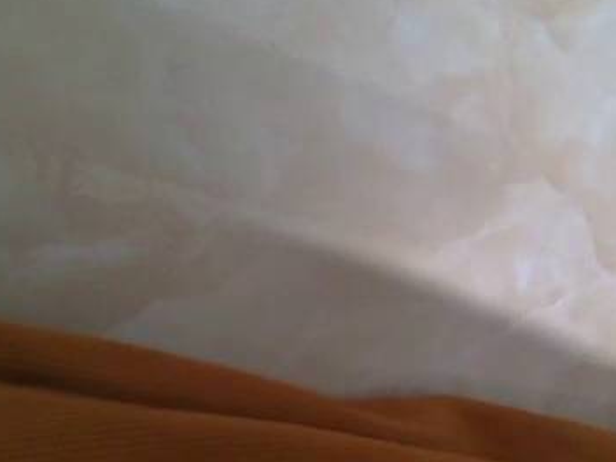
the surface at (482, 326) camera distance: 14.1 centimeters
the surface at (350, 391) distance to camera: 13.1 centimeters
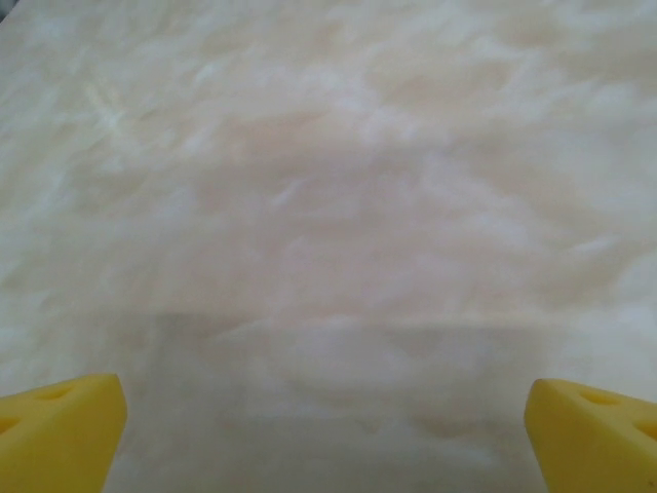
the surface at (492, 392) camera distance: 12.1 centimeters
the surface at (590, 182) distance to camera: 15.8 centimeters
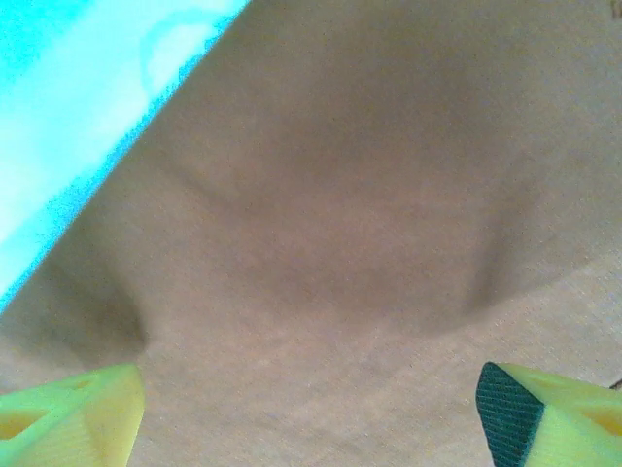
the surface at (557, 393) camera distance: 7.3 centimeters
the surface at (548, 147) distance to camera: 9.2 centimeters
